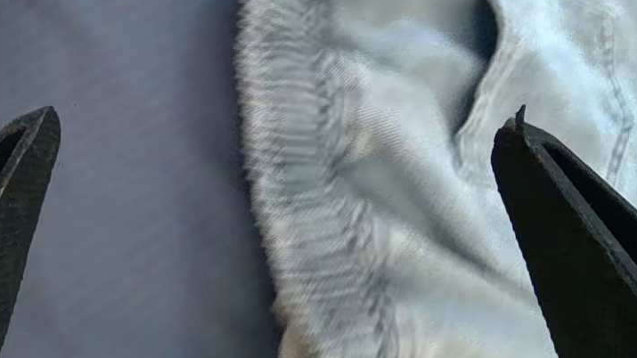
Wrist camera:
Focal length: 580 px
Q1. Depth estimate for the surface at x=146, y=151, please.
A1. The surface at x=146, y=151 sits about 24.5 centimeters away.

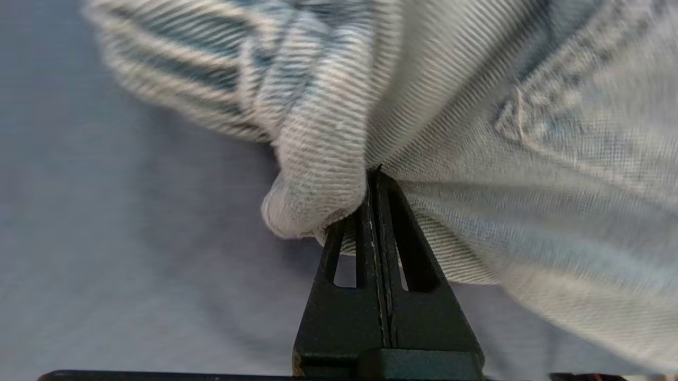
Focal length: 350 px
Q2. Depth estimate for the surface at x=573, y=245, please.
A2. The surface at x=573, y=245 sits about 14.6 centimeters away.

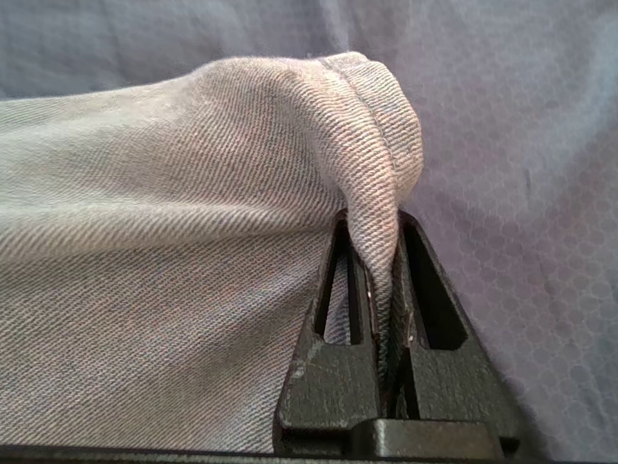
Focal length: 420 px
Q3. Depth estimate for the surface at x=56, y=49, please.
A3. The surface at x=56, y=49 sits about 22.9 centimeters away.

